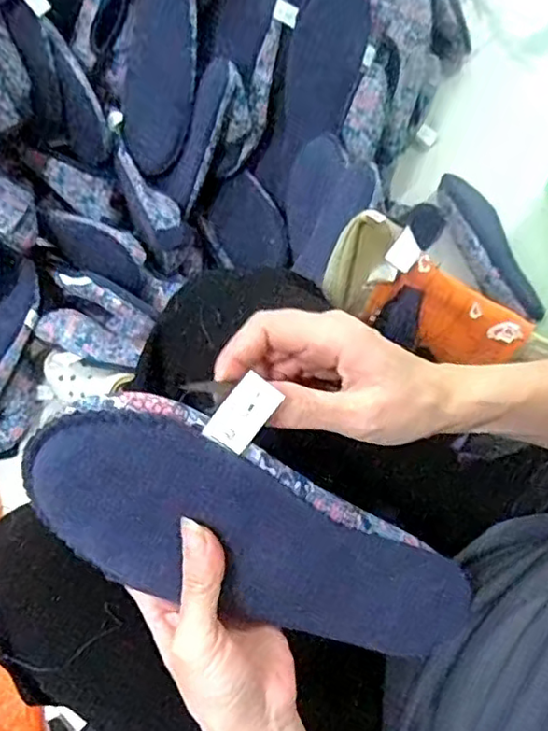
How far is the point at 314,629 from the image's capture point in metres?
0.324

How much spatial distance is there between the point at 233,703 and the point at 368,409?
15.8 cm

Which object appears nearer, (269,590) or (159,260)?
(269,590)

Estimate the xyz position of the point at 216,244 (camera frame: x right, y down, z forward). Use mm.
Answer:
(-84, -156, 934)

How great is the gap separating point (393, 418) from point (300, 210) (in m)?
0.607

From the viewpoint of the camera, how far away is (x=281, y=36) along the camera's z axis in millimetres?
901

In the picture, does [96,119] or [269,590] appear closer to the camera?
[269,590]

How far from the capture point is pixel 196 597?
0.912 feet

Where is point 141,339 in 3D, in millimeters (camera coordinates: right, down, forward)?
(-161, -21, 768)

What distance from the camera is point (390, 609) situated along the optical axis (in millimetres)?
334

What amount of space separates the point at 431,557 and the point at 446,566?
0.013m

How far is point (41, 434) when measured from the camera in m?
0.266

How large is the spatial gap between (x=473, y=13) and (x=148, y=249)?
2.376 feet

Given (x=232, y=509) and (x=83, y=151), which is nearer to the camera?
(x=232, y=509)

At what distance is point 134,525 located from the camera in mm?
285

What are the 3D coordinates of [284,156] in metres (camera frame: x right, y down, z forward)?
(0.011, -0.258, 0.897)

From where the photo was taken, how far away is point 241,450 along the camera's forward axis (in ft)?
0.919

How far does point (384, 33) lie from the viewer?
922mm

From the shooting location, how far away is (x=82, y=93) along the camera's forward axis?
2.898 feet

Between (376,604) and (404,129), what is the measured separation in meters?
0.789

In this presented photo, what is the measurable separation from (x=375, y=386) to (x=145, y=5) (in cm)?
79.6
